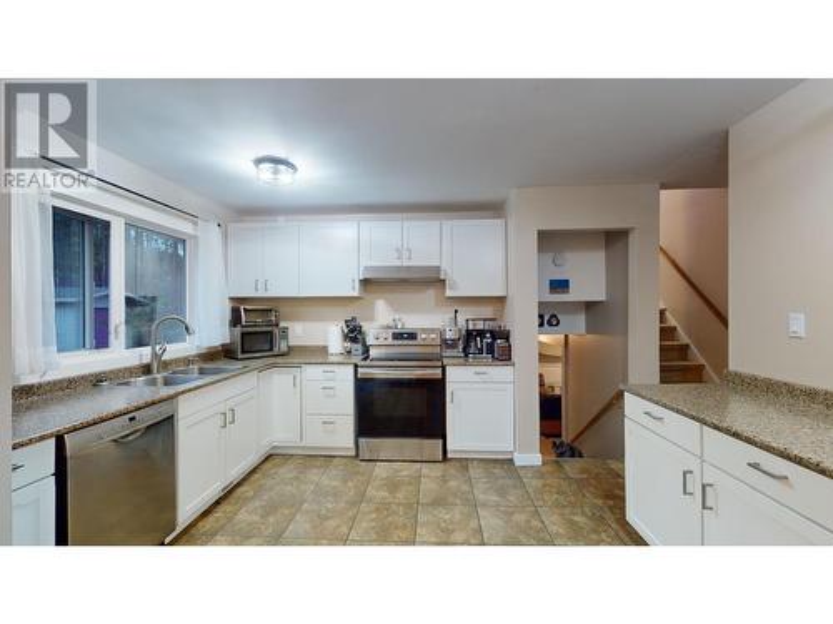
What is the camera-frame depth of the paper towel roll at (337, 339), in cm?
348.6
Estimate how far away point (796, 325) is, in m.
1.58
